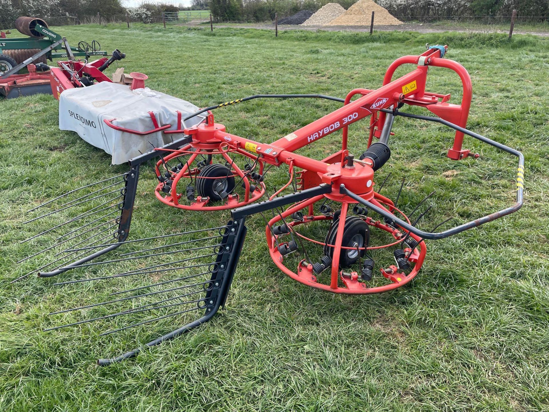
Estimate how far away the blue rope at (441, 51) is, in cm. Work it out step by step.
Opposite edges: (429, 46), (444, 56)
Real size ≈ 17.6 cm
Apparent size = √((444 − 429)² + (56 − 46)²) = 18 px
Focal length ≈ 390 px
Distance from the camera = focal length × real size / apparent size = 390 × 17.6 / 18 = 381.3 cm
